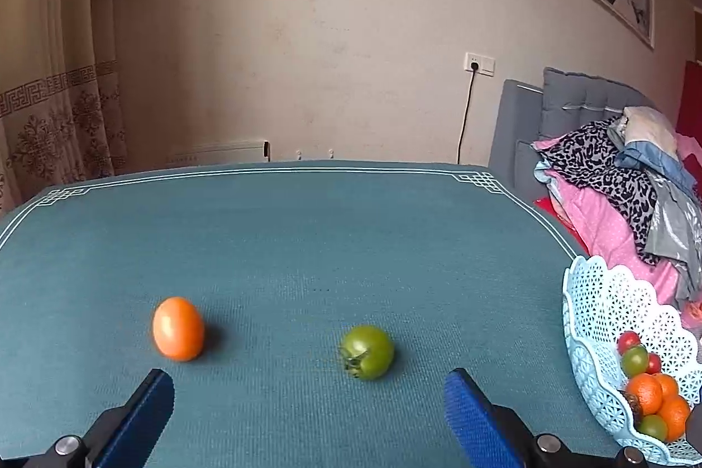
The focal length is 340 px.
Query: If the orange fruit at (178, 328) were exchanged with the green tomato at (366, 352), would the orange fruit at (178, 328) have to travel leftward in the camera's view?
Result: no
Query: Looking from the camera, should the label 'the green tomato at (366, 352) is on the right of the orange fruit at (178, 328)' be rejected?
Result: no
